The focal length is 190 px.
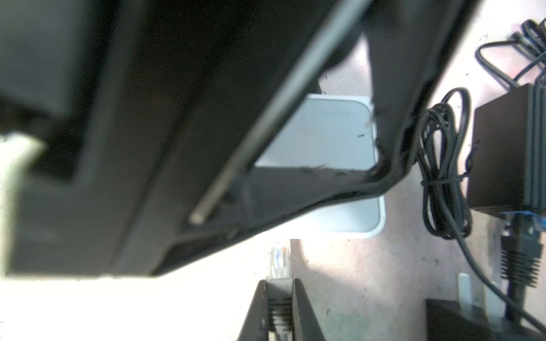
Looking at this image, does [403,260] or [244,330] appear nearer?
[244,330]

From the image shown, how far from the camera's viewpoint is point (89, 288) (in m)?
0.10

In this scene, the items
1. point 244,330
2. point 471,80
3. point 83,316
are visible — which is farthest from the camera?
point 471,80

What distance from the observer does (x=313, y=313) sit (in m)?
0.07

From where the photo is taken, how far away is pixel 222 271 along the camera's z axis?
104 mm

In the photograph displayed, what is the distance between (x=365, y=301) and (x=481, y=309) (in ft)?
0.21

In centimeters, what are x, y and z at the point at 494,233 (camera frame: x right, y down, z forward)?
(13.1, 3.1, 11.5)

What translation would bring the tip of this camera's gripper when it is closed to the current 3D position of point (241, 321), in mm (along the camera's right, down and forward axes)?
(-18, 19, 6)

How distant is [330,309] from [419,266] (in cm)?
5.7

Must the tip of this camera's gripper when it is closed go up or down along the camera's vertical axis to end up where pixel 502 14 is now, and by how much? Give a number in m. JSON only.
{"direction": "up", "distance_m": 0.168}

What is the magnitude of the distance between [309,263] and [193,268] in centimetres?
6.3

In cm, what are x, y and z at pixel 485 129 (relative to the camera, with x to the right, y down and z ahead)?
(13.0, -2.9, 12.0)

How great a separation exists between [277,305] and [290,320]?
1.0cm

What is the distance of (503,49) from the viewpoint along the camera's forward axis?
0.14m

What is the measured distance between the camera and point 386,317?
10.4 cm

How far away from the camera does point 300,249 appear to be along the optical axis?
108 mm

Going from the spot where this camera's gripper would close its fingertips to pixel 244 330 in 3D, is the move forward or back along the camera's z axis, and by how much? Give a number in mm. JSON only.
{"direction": "back", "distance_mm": 31}

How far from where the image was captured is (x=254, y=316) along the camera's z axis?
0.227 ft

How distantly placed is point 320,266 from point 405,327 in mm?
55

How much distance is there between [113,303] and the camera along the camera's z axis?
3.88 inches

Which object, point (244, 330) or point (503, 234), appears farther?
point (503, 234)

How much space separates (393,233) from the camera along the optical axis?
0.11 metres

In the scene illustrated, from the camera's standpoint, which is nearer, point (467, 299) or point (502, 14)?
point (467, 299)

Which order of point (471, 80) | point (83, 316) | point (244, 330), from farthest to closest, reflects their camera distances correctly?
point (471, 80) > point (83, 316) > point (244, 330)

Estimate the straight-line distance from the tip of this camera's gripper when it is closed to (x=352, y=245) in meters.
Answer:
0.05

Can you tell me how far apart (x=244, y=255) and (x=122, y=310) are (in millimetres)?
66

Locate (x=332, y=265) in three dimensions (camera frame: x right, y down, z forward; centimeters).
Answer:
(3.0, 4.5, 10.7)
